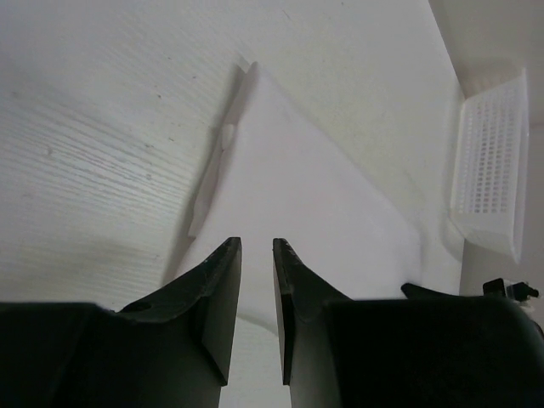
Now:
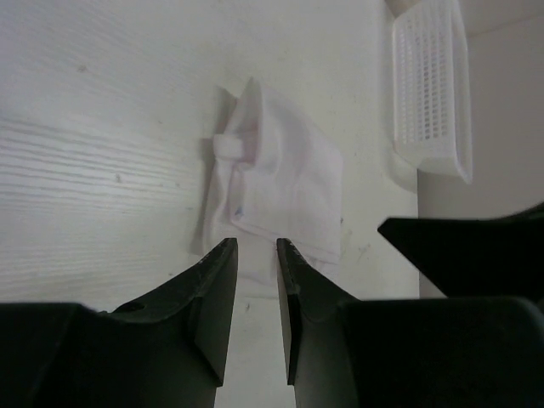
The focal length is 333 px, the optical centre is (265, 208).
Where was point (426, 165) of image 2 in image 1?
[474, 237]
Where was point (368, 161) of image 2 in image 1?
[427, 222]
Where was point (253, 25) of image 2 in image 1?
[364, 90]
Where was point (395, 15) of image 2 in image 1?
[466, 96]
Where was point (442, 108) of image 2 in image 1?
[503, 187]
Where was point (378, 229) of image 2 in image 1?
moved
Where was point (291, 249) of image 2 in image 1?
on the gripper
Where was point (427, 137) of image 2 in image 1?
[485, 211]
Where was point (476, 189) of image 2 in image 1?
[523, 270]
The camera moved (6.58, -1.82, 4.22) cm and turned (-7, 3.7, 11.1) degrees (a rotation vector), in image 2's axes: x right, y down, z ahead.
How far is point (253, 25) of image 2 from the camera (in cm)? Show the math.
Match in image 1: (364, 90)
Lens distortion: small
Without the rotation = (364, 90) rotated by (7, -3.7, -11.1) degrees = (317, 28)
Parallax in x = 317 - 253 = 64 px
Pixels from centre = 317 - 265 = 52 px
Depth = (focal length * move right - pixels from centre * move ahead) / parallax = (333 * 6.58 - 52 * 4.22) / 64 = (2191.14 - 219.44) / 64 = 1971.7 / 64 = 30.8 cm
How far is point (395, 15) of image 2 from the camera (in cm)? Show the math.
Match in image 1: (466, 96)
Lens distortion: small
Without the rotation = (466, 96) rotated by (7, -3.7, -11.1) degrees = (419, 17)
Parallax in x = 419 - 395 = 24 px
Pixels from centre = 419 - 265 = 154 px
Depth = (focal length * move right - pixels from centre * move ahead) / parallax = (333 * 6.58 - 154 * 4.22) / 24 = (2191.14 - 649.88) / 24 = 1541.26 / 24 = 64.2 cm
